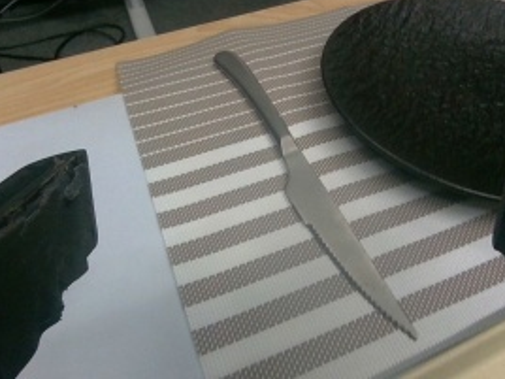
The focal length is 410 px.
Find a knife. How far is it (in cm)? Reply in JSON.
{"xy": [315, 206], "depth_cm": 22.3}
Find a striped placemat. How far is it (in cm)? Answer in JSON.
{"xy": [279, 317], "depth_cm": 18.5}
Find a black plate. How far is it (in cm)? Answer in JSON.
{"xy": [472, 82], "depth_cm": 28.1}
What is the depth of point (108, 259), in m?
0.21
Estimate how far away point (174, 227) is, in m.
0.22
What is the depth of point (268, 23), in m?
0.39
